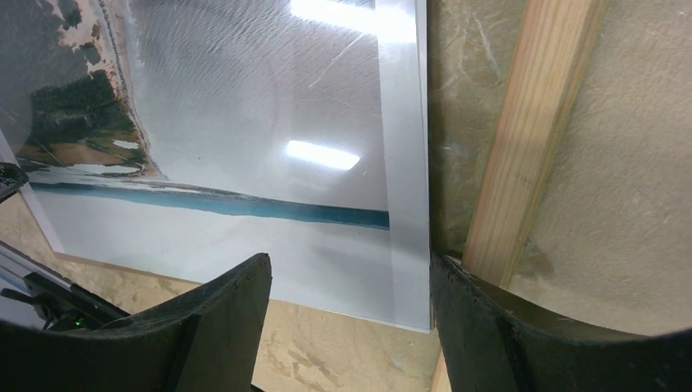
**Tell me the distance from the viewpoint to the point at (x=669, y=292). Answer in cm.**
12.5 centimetres

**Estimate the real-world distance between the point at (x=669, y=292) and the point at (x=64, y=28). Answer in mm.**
293 millimetres

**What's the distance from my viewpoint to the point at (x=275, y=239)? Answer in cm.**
19.1 centimetres

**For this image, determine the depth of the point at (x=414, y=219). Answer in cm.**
15.0 centimetres

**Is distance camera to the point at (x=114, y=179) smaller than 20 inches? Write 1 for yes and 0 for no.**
1

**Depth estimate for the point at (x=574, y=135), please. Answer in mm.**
115 millimetres

